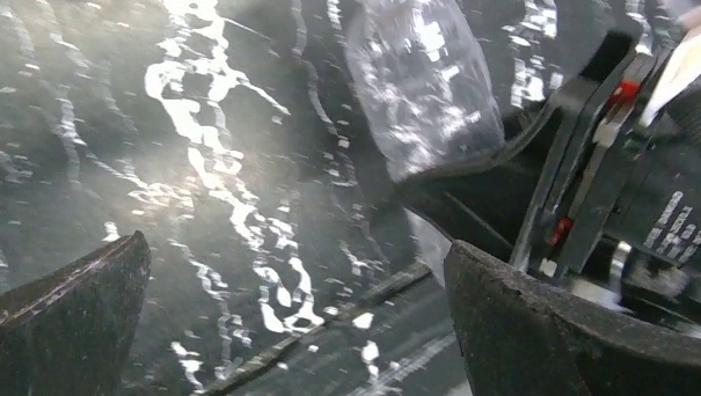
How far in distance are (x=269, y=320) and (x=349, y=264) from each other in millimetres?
72

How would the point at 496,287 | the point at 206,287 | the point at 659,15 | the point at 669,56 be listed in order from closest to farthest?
the point at 496,287
the point at 669,56
the point at 206,287
the point at 659,15

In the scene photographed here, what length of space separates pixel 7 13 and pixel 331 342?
0.31 metres

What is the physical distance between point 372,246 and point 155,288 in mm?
162

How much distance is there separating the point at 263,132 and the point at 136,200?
0.302ft

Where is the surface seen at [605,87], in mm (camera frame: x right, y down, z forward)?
(95, -42, 196)

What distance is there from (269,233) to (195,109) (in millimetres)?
99

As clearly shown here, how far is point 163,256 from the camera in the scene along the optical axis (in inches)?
12.32

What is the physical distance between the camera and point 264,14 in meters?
0.31

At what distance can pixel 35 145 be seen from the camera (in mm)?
264

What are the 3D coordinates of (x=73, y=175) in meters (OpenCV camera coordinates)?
(-0.162, -0.013, 0.277)

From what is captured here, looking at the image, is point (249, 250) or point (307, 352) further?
point (307, 352)

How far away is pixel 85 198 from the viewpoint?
0.28 m

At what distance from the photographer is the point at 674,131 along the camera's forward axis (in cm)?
20.5

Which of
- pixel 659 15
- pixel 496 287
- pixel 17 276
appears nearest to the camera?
pixel 496 287

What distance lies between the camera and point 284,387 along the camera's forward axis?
0.38 m

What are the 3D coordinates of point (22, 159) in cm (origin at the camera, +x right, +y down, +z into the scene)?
(-18.4, -2.2, 26.2)

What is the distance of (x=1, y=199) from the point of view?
0.26 metres

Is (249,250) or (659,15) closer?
(249,250)

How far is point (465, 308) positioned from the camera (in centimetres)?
13.4

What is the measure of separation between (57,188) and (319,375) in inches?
9.34

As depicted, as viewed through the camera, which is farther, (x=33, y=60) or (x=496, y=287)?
(x=33, y=60)

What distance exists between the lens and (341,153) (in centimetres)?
35.9
